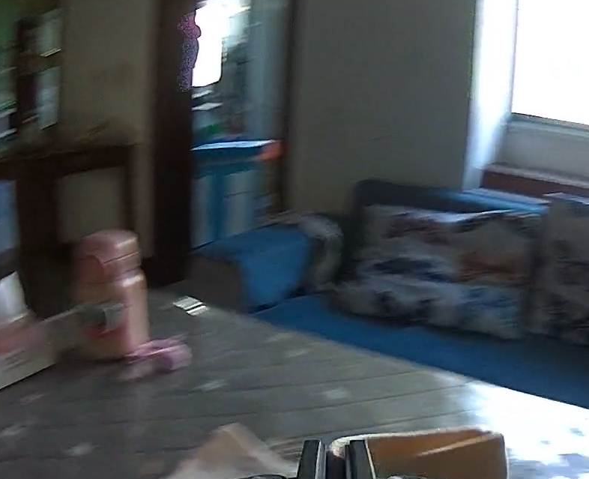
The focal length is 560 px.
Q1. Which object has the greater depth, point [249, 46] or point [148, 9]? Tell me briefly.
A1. Point [249, 46] is further away.

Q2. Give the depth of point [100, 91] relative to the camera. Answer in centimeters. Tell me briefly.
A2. Roughly 295 centimeters.

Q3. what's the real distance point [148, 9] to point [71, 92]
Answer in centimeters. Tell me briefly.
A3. approx 74 centimeters

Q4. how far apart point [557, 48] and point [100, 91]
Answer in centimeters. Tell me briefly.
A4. They're about 243 centimeters apart.

